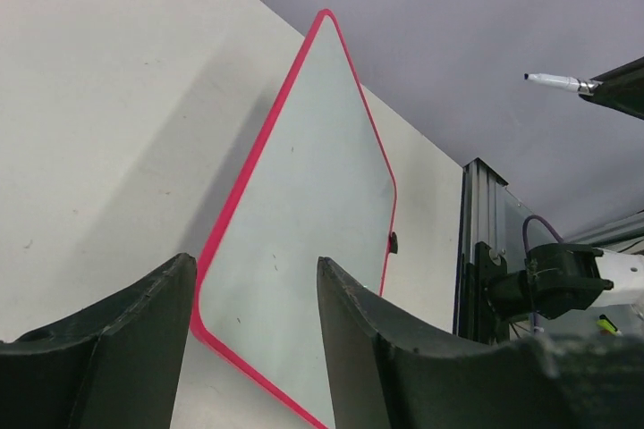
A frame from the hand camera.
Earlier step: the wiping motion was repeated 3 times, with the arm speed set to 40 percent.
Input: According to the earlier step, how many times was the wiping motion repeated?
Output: The wiping motion was repeated 3 times.
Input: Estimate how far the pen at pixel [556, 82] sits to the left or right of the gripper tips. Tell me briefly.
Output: 8 in to the right.
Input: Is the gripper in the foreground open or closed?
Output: The gripper is open.
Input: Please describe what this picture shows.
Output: The picture shows a white board with a pinkish-red border on a pale surface, with dark gripper fingers in the foreground and robotic equipment and a pen-like object on the right.
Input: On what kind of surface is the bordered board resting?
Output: A pale, off-white tabletop
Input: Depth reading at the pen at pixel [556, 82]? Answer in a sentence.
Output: It's about 11 in away.
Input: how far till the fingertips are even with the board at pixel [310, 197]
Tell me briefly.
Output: Roughly 6 in ahead of the tips.
